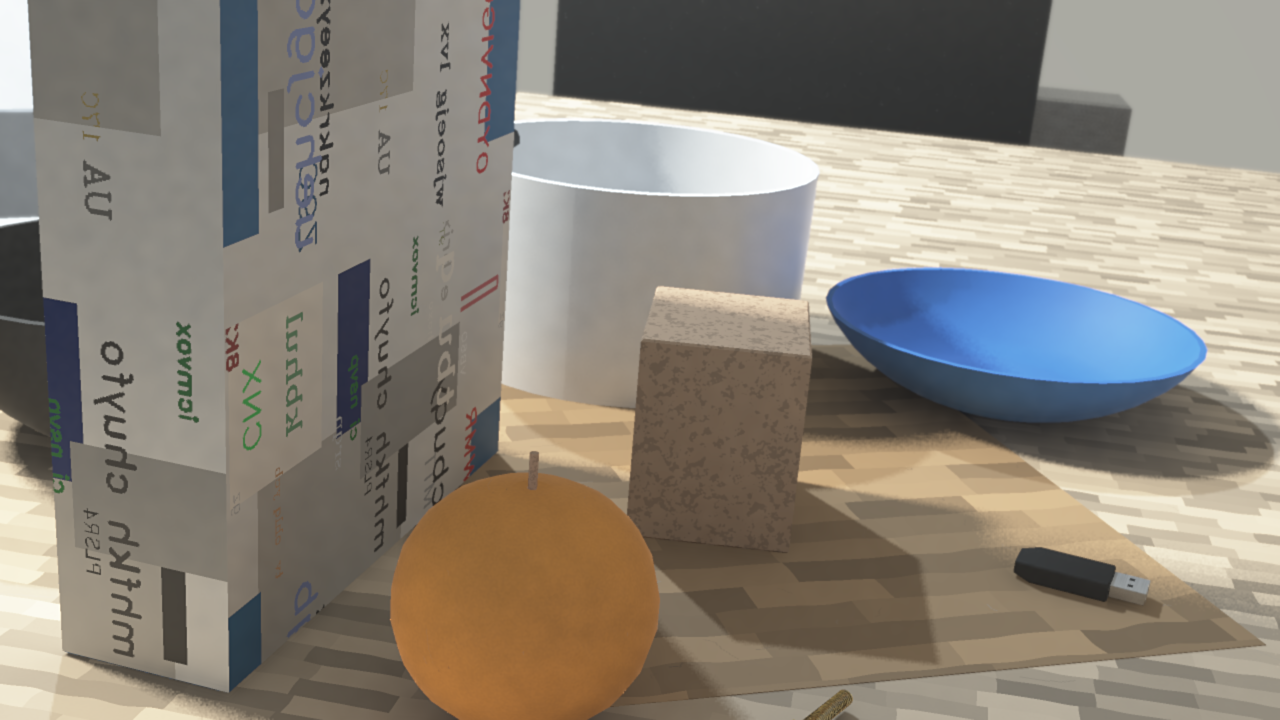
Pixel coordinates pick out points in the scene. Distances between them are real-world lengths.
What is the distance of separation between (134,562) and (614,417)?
262 mm

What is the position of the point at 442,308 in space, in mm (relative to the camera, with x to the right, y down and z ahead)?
(-67, -18, 512)

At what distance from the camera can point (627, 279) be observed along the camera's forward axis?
0.629 metres

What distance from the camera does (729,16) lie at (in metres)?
1.779

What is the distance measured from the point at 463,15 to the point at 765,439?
6.82 inches

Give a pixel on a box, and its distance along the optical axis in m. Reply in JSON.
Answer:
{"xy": [720, 418], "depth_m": 0.510}

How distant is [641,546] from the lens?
39.9 cm

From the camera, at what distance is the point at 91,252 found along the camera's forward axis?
15.13 inches

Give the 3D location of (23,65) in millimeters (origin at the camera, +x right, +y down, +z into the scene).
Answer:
(-762, -364, 1851)

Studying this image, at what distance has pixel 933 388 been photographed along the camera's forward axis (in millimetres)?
646

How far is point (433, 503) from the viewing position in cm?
53.4

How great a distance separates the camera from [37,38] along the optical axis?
0.370 m

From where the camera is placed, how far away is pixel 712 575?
0.504 meters

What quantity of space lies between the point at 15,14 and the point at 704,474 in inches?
62.82

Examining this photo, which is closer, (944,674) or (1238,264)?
(944,674)

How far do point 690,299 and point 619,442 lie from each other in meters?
0.085

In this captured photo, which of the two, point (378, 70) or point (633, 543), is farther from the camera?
point (378, 70)
